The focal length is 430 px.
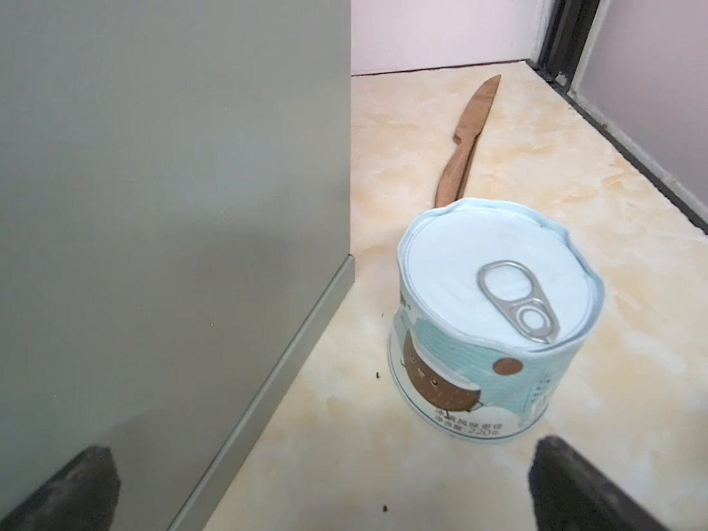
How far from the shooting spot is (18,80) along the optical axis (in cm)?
6.1

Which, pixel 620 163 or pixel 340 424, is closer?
pixel 340 424

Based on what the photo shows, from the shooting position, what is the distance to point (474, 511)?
0.176 m

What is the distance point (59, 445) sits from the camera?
3.68 inches

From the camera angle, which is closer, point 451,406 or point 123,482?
point 123,482

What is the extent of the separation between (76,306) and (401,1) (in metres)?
0.441

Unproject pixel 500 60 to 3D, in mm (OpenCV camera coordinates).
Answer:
(163, -218, 479)

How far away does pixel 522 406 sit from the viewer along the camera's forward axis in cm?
17.6

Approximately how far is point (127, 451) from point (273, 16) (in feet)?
0.383

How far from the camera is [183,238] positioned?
10.9cm

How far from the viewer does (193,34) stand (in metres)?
0.089

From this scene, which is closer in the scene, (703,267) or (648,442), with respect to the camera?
(648,442)

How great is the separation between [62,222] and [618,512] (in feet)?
0.350

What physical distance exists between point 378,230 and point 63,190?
8.30 inches

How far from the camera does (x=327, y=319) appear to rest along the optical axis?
22.3cm

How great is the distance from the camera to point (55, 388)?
8.8 cm

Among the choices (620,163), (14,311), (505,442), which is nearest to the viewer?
(14,311)

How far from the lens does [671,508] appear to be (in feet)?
0.590

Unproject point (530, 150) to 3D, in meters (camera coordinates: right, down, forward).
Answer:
(0.132, -0.083, 0.331)

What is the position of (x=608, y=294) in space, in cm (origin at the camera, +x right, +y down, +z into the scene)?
(13.5, 1.3, 24.4)

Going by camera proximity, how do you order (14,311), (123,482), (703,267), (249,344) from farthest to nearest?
(703,267), (249,344), (123,482), (14,311)

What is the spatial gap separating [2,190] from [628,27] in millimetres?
492

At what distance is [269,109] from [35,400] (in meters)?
0.089
